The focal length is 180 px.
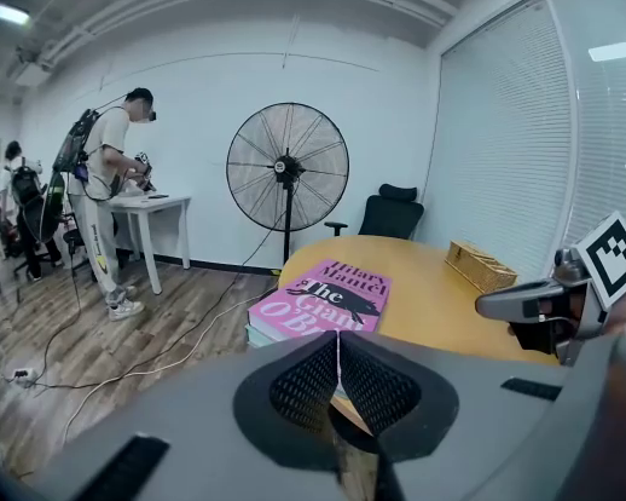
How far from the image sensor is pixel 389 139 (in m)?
1.350

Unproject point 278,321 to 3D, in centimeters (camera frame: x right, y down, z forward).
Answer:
(-4.5, 9.1, 23.0)

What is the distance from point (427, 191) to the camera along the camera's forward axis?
50.10 inches

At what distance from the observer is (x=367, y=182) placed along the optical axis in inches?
58.86

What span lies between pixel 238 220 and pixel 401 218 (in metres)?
1.419

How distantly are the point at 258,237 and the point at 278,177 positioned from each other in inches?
30.23

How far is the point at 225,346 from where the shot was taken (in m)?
0.992

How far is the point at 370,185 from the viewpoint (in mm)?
1506

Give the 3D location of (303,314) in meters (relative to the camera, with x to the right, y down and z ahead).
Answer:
(-0.013, 0.087, 0.246)

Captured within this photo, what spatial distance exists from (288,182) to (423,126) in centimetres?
131.7

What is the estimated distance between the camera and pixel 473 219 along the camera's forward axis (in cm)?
81.8

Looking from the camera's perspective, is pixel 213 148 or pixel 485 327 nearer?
pixel 485 327

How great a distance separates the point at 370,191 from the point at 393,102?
84.9 cm

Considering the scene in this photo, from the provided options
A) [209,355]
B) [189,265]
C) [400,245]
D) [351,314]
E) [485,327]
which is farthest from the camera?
[189,265]

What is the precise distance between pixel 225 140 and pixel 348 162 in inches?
44.25

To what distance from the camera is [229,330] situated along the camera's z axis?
1115mm

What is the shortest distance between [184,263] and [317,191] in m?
1.569

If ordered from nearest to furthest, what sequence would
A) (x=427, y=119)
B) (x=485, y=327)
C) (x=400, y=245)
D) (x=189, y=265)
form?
(x=485, y=327), (x=400, y=245), (x=427, y=119), (x=189, y=265)

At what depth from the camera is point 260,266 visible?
178.6 cm

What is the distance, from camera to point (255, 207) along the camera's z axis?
1.085 meters

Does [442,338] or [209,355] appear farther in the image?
[209,355]

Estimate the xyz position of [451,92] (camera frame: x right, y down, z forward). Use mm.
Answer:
(1013, -1200, 868)
